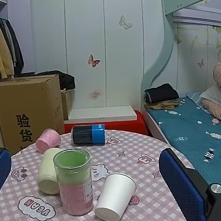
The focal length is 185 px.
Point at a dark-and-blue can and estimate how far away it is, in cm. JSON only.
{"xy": [88, 134], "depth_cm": 60.1}
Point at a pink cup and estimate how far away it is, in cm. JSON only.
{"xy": [47, 140], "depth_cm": 57.2}
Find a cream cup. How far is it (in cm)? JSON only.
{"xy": [48, 174], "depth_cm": 38.2}
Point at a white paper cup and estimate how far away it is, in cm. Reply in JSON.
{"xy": [114, 196], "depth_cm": 31.2}
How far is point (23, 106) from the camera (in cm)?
124.7
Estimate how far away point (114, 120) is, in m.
1.68
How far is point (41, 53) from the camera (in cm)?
186.5
